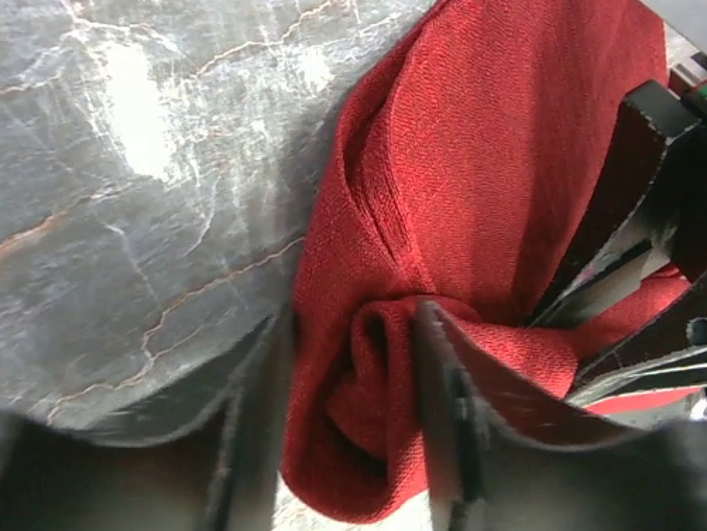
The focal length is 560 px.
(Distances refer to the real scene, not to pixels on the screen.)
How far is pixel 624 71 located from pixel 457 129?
0.312ft

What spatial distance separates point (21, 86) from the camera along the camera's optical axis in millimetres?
98

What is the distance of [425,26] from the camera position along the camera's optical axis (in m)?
0.15

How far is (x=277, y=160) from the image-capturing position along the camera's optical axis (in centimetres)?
13.7

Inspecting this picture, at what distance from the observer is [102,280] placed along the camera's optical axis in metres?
0.12

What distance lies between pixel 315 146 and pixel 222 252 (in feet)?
0.12

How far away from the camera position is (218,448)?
0.07 meters

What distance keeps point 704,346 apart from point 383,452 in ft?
0.32

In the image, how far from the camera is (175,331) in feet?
0.44

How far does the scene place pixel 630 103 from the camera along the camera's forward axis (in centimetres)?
15.3

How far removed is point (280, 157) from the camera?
137mm

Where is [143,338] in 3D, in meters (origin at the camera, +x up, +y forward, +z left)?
(-0.017, 0.129, 0.049)

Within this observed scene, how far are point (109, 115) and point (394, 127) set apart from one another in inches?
2.78

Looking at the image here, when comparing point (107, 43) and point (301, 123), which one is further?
point (301, 123)

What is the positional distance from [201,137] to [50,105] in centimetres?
3.1

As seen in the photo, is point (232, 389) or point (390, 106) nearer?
point (232, 389)

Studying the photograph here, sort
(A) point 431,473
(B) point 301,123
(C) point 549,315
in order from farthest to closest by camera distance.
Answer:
(C) point 549,315 > (B) point 301,123 > (A) point 431,473

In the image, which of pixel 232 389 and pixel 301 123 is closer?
pixel 232 389

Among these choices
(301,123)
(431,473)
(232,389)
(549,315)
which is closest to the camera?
(232,389)

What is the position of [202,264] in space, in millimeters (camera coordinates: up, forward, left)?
(0, 133, 36)

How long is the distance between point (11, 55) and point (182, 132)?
0.03m

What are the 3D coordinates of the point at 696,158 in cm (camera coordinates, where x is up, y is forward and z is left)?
(3.1, 15.7, -10.0)

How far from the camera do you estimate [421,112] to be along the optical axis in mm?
156
